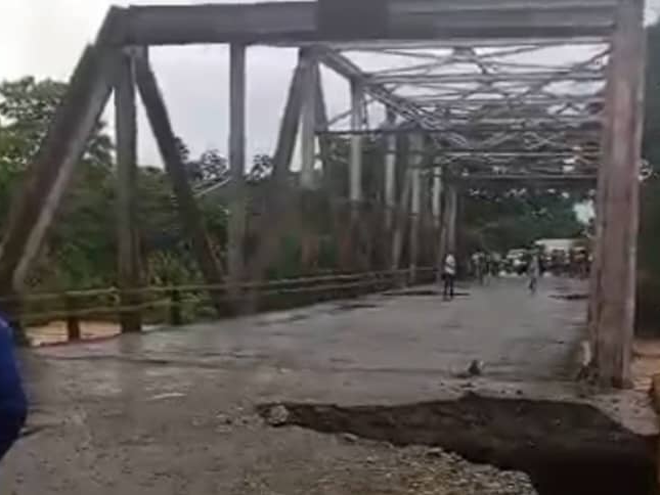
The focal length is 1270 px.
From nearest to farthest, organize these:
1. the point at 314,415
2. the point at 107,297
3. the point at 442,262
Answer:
the point at 314,415
the point at 107,297
the point at 442,262

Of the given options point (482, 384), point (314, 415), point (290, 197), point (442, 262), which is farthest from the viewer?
point (442, 262)

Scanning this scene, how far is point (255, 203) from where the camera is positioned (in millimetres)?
23025

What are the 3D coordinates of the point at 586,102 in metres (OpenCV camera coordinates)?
(5.90, -3.33, 29.26)

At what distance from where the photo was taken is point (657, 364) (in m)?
14.8

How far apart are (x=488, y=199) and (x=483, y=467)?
49969 mm

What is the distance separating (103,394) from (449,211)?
38691 millimetres

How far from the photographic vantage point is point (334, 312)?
78.0 ft

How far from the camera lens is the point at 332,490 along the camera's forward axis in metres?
6.69

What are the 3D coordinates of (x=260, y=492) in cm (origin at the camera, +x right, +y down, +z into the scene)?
(-36, 127, 661)

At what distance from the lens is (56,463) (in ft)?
23.9

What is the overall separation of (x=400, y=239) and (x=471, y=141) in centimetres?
604

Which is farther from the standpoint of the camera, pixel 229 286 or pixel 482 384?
pixel 229 286

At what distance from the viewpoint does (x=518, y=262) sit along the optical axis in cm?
6070

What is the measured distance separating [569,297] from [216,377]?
23.7m

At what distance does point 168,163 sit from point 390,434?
8458 millimetres

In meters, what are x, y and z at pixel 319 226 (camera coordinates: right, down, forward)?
(-0.21, -0.43, 25.86)

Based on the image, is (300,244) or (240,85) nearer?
(240,85)

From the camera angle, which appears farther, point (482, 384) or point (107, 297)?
point (107, 297)

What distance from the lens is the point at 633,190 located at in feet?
39.5

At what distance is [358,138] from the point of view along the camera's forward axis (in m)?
29.1

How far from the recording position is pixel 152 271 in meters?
20.9

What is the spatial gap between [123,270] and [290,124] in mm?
4188
